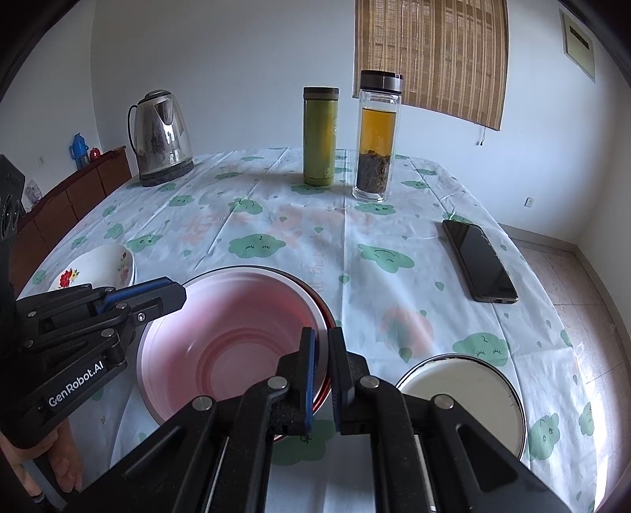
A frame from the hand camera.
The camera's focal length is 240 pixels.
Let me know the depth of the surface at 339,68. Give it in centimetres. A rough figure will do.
roughly 119 cm
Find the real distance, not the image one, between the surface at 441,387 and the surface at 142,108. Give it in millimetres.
roughly 742 mm
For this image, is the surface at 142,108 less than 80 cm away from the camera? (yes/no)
yes
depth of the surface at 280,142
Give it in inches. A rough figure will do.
roughly 62 in
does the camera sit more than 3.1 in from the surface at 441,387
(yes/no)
yes
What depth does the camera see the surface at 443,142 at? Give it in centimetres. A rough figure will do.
roughly 143 cm
